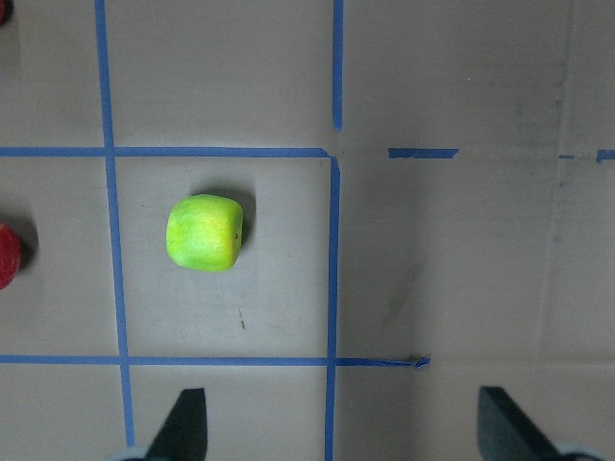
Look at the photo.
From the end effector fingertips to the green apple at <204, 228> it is 28.7 cm.
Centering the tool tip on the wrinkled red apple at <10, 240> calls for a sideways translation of 32.5 cm to the left.
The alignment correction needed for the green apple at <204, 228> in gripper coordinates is 11.2 cm to the left and 3.4 cm up.
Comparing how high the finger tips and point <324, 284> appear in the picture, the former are lower.
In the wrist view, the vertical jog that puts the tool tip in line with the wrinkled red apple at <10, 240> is 1.7 cm up.
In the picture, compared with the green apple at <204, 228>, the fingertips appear lower.
